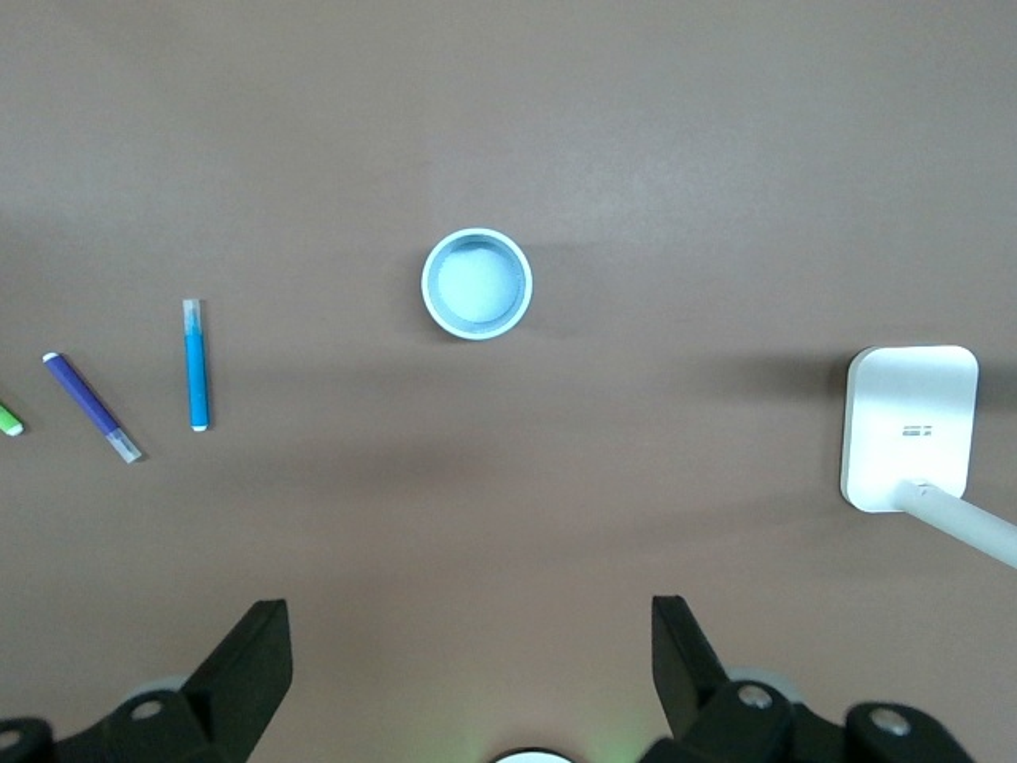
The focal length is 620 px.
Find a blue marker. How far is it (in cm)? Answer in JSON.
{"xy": [193, 305], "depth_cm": 59.8}
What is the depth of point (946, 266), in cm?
58.7
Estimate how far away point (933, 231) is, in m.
0.581
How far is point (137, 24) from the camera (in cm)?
55.4
